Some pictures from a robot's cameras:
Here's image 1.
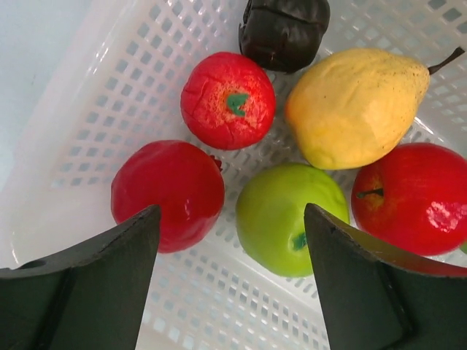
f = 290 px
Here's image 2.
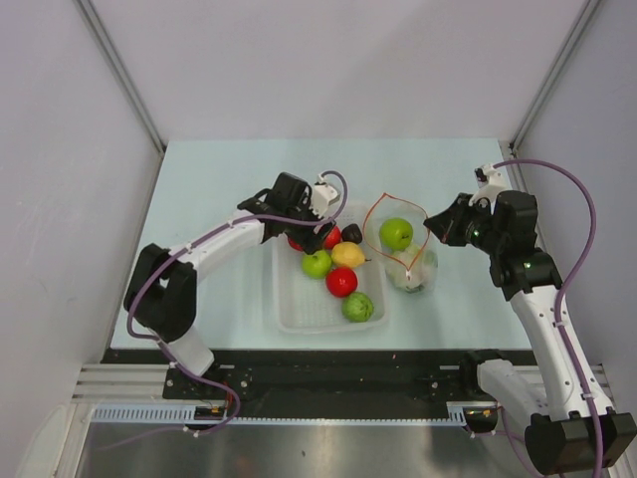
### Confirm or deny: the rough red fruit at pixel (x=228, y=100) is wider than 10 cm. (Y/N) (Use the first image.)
N

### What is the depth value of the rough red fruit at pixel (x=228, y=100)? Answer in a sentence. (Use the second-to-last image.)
In camera coordinates, the rough red fruit at pixel (x=228, y=100) has a depth of 16.5 cm.

